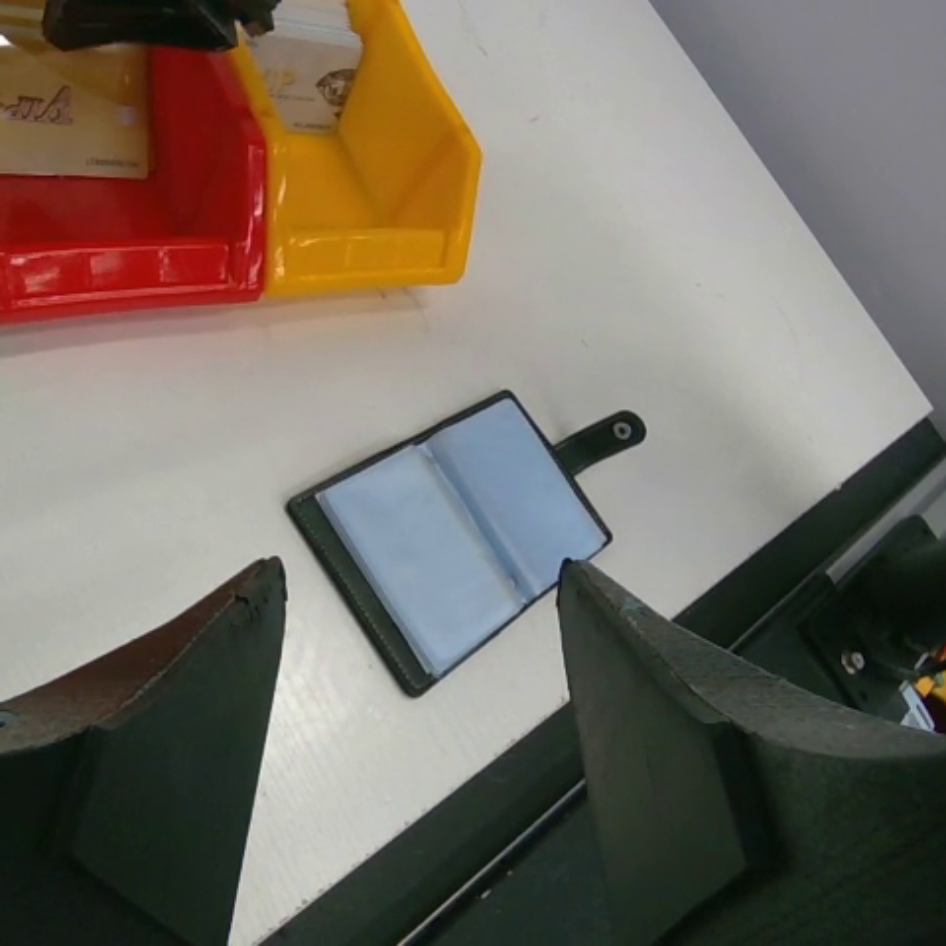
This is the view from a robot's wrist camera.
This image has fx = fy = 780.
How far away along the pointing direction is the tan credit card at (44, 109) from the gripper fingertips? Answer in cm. 26 cm
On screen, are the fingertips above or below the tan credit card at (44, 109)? below
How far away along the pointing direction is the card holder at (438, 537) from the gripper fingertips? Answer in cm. 13 cm
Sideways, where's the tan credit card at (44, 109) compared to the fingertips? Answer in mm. left 167 mm
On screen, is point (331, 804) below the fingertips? yes
